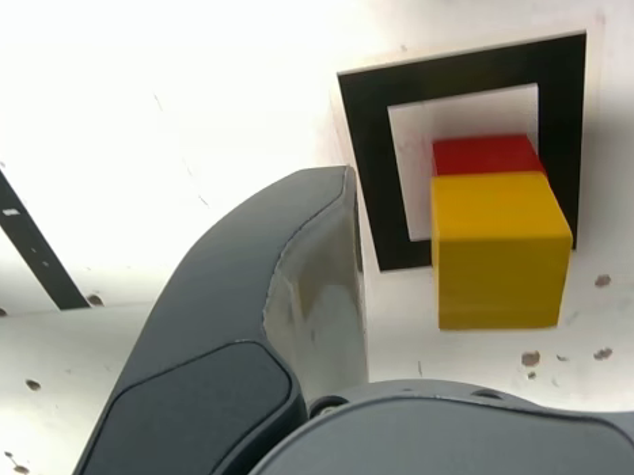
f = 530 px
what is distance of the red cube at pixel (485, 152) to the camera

about 21.7 cm

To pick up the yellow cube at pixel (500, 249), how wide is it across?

about 4.2 cm

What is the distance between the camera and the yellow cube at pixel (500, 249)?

about 16.6 cm

